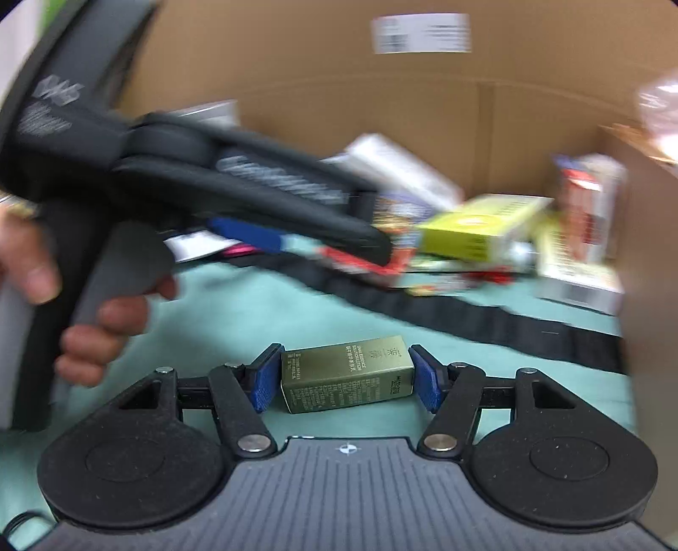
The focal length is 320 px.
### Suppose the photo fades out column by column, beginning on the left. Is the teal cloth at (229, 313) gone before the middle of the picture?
Yes

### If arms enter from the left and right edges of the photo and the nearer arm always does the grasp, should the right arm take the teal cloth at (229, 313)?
No

